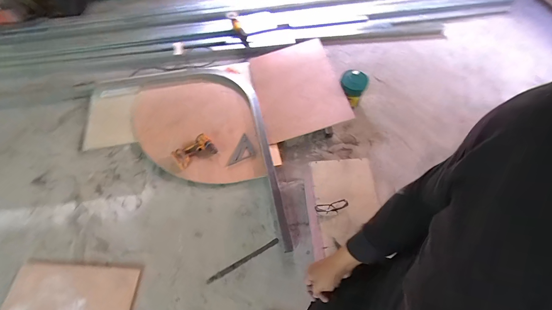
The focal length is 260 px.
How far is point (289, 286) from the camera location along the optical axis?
1195mm

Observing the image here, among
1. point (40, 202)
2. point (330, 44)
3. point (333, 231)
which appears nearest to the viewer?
point (333, 231)

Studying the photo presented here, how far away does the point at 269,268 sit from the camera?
48.69 inches

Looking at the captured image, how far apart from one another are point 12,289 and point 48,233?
25.7cm

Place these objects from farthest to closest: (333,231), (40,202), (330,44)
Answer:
(330,44) → (40,202) → (333,231)

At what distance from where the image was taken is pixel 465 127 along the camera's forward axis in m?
1.56

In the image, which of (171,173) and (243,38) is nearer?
(171,173)

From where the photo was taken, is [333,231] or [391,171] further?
[391,171]

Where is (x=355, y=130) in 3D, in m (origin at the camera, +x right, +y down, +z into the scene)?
(0.479, -0.150, 1.605)

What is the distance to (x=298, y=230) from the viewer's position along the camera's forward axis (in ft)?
4.38

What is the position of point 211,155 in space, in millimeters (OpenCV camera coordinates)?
(-362, 1, 1485)

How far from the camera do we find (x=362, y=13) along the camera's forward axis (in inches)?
79.14

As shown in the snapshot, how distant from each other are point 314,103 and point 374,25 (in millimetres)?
884

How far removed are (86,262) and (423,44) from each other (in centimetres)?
243.2

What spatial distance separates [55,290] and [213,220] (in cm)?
72.9

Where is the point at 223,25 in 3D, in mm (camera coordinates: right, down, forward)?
(-393, -974, 1981)

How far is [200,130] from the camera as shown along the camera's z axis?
1.64 m

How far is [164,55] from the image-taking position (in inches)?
74.98

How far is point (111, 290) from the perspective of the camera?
1.19m

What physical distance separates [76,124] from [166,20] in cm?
106.1

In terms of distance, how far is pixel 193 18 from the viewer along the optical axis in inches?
82.09

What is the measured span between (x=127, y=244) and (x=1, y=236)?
2.060ft
